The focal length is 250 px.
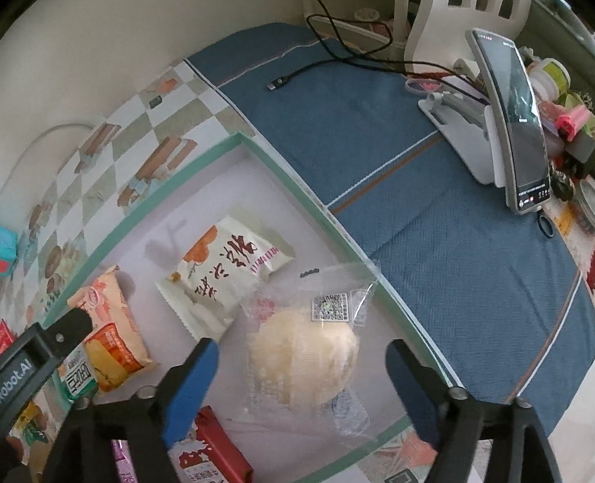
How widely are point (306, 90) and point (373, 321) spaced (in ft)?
0.755

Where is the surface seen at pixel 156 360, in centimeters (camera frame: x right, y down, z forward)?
(-10.8, 8.7, 15.5)

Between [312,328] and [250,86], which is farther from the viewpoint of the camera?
[250,86]

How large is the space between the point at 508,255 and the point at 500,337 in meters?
0.066

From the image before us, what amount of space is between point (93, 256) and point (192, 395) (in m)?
0.175

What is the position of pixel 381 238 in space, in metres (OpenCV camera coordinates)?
(0.058, -0.003, 0.169)

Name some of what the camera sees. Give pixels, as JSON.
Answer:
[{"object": "clear-wrapped pale round pastry", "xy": [303, 352]}]

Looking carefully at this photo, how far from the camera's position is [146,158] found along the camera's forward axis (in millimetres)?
231

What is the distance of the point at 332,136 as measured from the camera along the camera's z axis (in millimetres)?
206

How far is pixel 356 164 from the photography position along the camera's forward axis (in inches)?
7.59

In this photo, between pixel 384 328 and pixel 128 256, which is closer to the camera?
pixel 384 328

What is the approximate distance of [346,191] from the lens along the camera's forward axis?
185 millimetres

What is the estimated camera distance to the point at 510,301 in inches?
5.48

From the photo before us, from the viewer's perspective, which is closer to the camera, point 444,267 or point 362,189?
point 444,267

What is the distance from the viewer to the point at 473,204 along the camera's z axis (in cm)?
17.0

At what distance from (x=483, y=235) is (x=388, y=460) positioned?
0.589ft

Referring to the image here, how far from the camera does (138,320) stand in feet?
0.552

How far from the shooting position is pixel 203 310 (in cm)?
15.0
